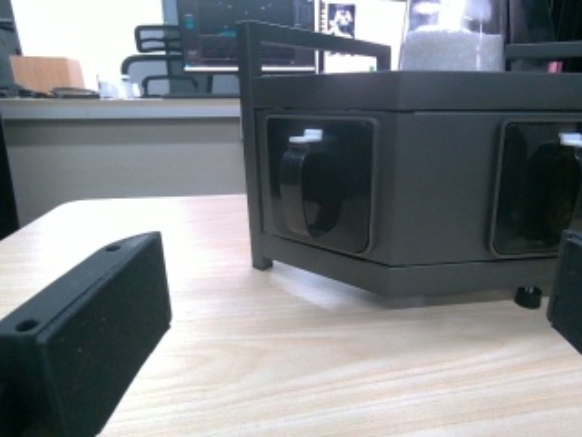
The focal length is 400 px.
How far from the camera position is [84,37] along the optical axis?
11.151 ft

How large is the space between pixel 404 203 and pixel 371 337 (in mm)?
81

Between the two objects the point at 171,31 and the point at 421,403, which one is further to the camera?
the point at 171,31

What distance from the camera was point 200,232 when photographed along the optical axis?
0.417 meters

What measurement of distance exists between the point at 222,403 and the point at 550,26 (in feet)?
5.294

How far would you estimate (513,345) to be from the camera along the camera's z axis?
21.4 cm

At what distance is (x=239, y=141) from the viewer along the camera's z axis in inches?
63.25

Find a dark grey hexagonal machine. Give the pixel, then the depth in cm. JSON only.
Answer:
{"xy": [468, 172], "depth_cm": 22.5}

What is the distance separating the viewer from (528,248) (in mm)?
241

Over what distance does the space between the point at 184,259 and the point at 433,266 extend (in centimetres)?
21.1

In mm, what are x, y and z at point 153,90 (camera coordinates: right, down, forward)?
(-828, -779, 2461)

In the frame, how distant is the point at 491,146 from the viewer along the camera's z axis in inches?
8.72

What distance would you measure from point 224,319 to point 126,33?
3707mm

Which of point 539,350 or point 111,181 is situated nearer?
point 539,350

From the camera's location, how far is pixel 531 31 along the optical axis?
4.307 ft

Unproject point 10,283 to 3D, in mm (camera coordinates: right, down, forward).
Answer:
(-214, 49, 316)

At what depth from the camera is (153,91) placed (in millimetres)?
2464

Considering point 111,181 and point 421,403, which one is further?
point 111,181
